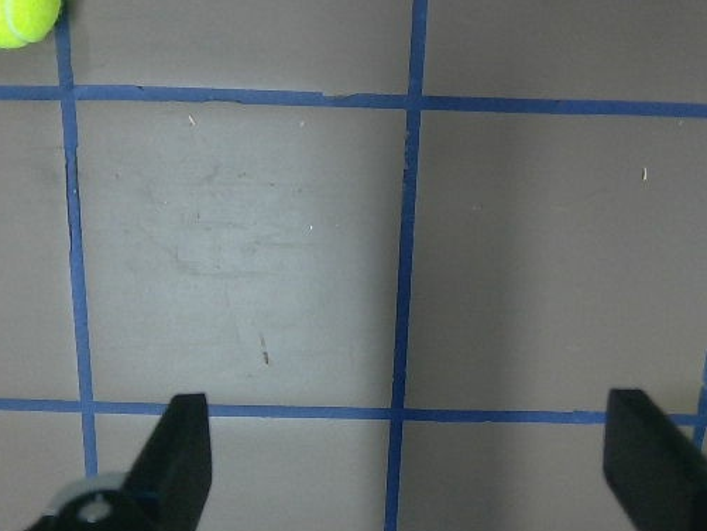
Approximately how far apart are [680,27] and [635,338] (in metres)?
0.226

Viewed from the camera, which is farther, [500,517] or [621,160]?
[500,517]

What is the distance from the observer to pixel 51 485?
0.533 m

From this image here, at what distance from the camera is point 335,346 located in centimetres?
50.3

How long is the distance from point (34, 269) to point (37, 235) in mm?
26

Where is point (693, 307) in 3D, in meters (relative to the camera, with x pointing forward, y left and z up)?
(0.497, -0.256, -0.031)

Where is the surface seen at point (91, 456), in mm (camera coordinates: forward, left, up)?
(526, 207, -150)

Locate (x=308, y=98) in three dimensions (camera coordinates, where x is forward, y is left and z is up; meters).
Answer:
(0.452, 0.031, 0.115)

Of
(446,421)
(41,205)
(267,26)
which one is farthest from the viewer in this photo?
(446,421)

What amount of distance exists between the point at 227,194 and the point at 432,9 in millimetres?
190

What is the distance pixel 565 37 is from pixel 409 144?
0.416ft

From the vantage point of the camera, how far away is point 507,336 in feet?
1.646

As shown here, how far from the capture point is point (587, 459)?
1.741 ft

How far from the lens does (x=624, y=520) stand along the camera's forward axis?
54.6 centimetres

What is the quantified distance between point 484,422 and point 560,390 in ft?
0.210

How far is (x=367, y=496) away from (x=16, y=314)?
1.001ft

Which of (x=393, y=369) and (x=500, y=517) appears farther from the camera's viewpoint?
(x=500, y=517)

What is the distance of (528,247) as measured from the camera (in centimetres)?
48.3

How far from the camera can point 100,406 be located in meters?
0.514

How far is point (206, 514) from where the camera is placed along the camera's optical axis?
542 millimetres

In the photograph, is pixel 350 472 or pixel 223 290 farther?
pixel 350 472

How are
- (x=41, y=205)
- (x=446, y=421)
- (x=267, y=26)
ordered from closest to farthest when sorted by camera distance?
(x=267, y=26)
(x=41, y=205)
(x=446, y=421)

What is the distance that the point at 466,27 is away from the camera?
44.0cm
